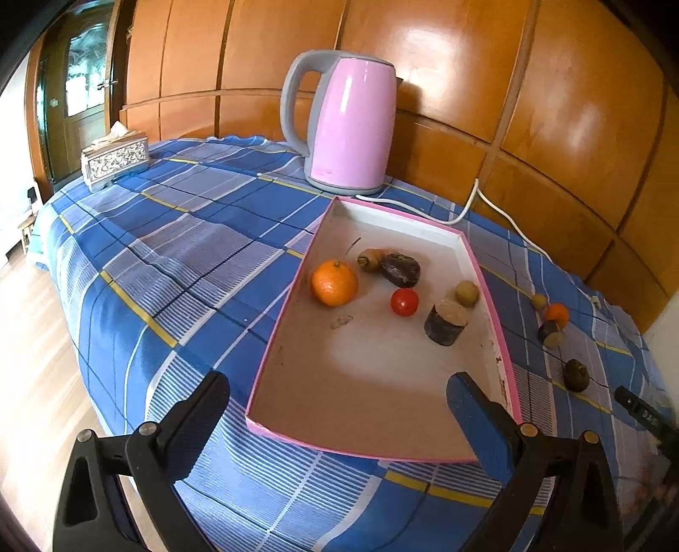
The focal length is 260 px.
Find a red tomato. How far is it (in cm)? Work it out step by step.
Pixel: (404, 302)
Edges: (390, 302), (419, 302)
Size in pixels = 419 - 390 = 29 px
True size ≈ 2.5 cm
Distance from the camera = focal length * true size / size in pixels = 260 * 2.5 / 29 = 22.4 cm
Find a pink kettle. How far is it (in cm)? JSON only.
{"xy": [350, 123], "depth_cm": 32.2}
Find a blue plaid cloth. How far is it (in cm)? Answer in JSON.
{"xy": [170, 238], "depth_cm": 25.9}
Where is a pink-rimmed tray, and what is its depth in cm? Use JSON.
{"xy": [281, 323], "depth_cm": 17.5}
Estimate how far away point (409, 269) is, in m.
0.244
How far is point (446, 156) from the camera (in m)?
0.446
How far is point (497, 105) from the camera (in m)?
0.329
